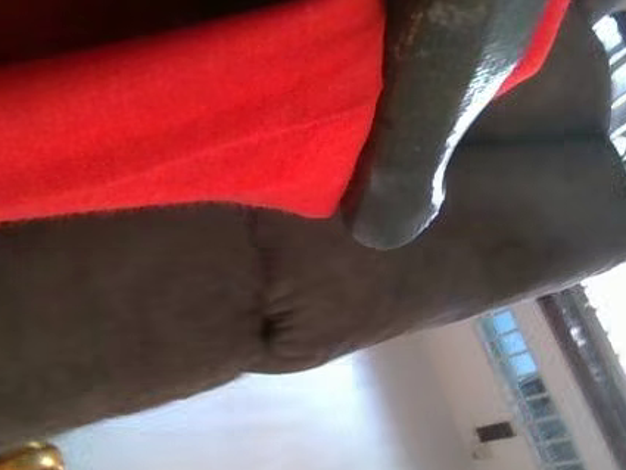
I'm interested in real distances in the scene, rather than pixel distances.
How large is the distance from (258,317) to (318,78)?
0.555m

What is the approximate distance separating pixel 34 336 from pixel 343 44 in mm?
471

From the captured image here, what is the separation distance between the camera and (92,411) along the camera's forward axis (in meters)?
0.498

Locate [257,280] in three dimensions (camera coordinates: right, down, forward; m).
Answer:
(-0.058, 0.047, 0.601)

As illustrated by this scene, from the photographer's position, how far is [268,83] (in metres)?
0.058

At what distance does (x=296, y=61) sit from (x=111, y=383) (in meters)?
0.497

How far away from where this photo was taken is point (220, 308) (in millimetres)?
570

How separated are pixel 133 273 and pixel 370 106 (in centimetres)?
48.7

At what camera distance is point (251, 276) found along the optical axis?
1.958 ft

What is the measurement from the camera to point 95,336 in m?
0.490

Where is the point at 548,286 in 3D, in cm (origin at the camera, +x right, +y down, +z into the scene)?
(33.8, 7.4, 85.0)

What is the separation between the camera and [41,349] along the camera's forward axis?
464 mm

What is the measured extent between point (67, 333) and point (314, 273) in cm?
25.7

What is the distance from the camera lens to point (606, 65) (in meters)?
0.962

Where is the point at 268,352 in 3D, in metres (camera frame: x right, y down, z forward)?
(-0.047, 0.125, 0.616)

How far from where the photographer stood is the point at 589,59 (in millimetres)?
928

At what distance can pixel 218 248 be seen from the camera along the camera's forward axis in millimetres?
582
